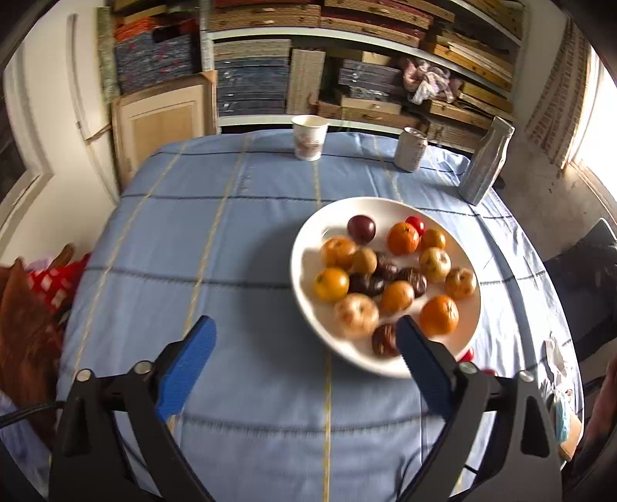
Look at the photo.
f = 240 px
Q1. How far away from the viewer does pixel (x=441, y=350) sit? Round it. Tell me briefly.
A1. Pixel (x=441, y=350) sits about 3 inches away.

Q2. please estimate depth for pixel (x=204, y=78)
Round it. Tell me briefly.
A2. I'd say 34 inches.

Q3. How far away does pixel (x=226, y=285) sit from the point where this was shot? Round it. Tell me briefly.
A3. Roughly 11 inches.

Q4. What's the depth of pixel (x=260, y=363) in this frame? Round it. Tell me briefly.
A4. Roughly 9 inches.

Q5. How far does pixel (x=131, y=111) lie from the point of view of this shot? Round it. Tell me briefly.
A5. Depth: 33 inches.

